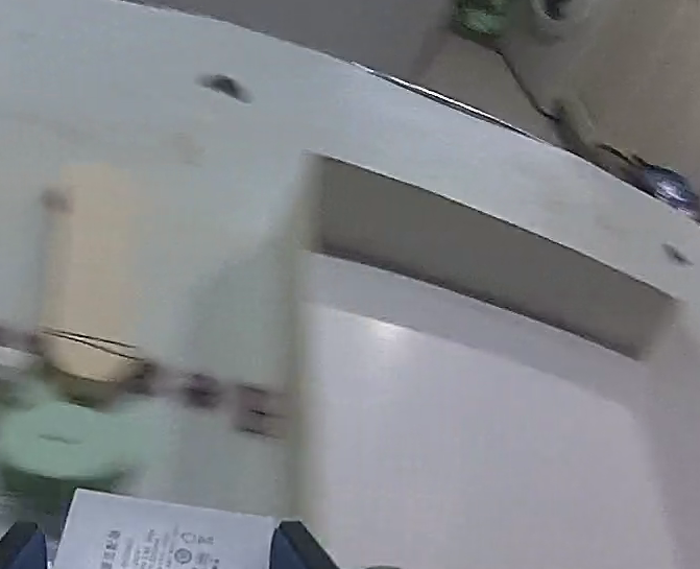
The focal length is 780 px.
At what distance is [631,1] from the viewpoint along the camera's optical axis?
97.79 inches

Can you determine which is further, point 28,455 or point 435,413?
point 435,413

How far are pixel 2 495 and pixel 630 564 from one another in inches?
12.22

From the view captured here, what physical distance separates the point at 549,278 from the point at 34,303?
0.297 m

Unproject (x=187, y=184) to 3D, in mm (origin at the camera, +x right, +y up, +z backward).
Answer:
(-88, 55, -418)

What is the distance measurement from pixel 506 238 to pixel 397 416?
0.449ft

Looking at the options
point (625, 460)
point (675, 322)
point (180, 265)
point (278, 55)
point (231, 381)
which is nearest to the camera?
point (231, 381)

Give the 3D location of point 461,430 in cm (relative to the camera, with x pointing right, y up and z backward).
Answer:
(5.7, -7.0, -38.0)

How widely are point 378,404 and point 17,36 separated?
12.80 inches

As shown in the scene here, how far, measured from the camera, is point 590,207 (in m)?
0.642

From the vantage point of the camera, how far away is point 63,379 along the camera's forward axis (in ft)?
0.938

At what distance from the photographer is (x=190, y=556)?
0.476 feet

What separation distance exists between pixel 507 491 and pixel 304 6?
99.5 cm

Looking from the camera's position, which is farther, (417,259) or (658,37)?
(658,37)

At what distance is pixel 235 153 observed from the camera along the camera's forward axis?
0.458 m

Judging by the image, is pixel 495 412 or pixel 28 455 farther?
pixel 495 412

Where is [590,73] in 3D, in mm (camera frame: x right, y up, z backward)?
(895, 755, -2657)

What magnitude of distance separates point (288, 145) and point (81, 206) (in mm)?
173

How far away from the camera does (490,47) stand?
323.9 cm

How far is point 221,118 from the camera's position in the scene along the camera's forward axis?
0.480m

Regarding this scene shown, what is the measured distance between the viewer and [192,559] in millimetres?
145

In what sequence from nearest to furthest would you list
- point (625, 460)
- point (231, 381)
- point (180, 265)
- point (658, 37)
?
point (231, 381) < point (180, 265) < point (625, 460) < point (658, 37)

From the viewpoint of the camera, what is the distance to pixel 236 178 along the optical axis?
0.441 meters
